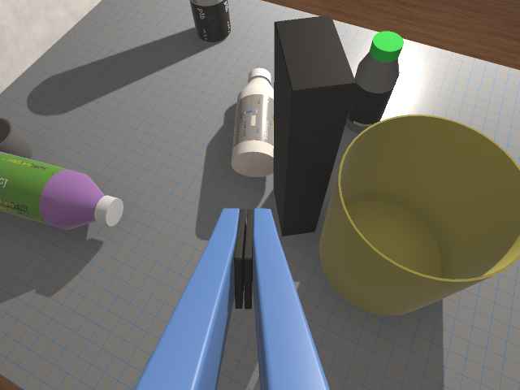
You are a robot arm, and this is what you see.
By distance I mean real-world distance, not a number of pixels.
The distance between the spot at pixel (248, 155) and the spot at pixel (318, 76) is 7.5 inches.
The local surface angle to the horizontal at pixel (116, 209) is 90 deg.
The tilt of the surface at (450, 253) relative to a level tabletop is 88 deg.
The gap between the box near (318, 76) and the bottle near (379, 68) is 4.0 inches.
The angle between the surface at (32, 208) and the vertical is 36 deg.
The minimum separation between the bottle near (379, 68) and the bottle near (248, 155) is 3.3 inches.
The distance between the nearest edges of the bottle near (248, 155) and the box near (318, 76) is 0.5 inches.
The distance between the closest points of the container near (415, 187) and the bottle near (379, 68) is 3.6 inches.
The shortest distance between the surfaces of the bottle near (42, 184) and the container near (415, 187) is 8.4 inches.
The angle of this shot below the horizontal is 62 deg.
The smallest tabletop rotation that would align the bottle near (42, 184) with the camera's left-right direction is 17 deg.
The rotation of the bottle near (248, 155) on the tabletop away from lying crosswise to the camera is 88 deg.
